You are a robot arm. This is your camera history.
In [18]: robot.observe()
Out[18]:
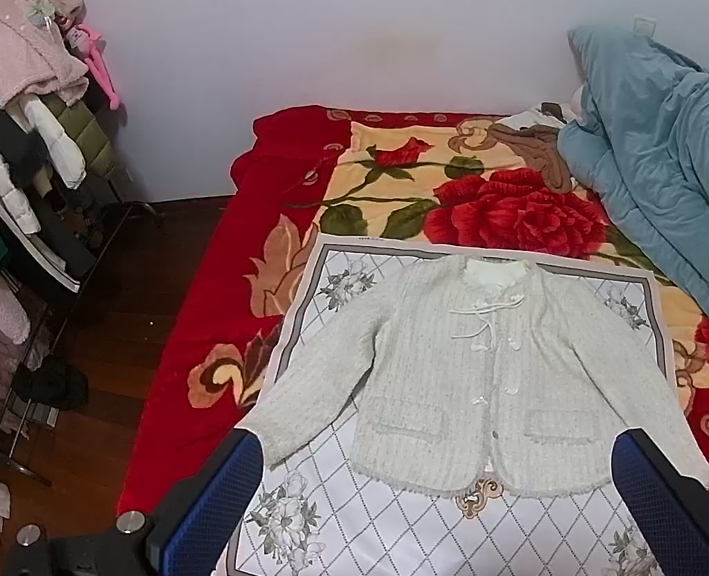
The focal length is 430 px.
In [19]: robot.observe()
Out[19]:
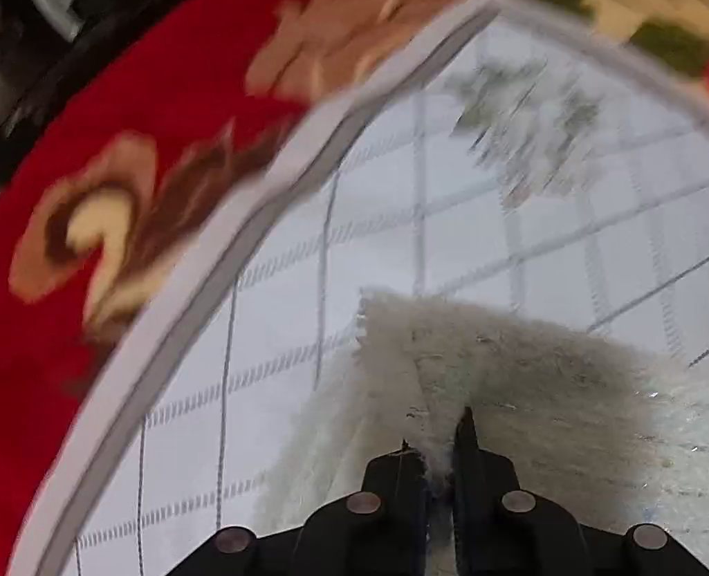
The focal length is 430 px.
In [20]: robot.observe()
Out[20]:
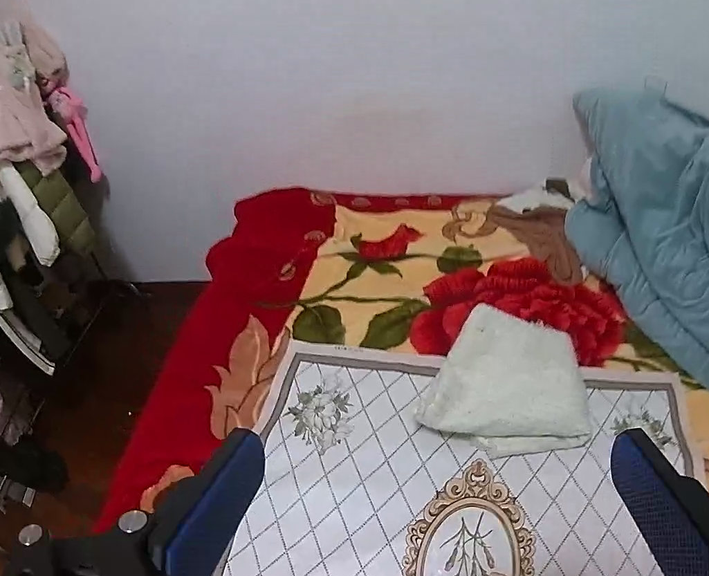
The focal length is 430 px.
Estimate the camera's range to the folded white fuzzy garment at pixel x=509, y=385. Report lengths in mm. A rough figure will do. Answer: 661
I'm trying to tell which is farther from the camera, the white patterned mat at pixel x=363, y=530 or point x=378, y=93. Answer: point x=378, y=93
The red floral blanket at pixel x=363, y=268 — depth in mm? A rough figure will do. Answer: 1073
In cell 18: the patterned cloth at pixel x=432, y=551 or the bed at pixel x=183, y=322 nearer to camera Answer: patterned cloth
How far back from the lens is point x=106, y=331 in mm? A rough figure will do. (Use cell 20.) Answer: 1713
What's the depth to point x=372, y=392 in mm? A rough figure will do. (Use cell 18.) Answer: 766
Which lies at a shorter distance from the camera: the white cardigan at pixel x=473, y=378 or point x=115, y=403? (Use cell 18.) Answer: white cardigan at pixel x=473, y=378
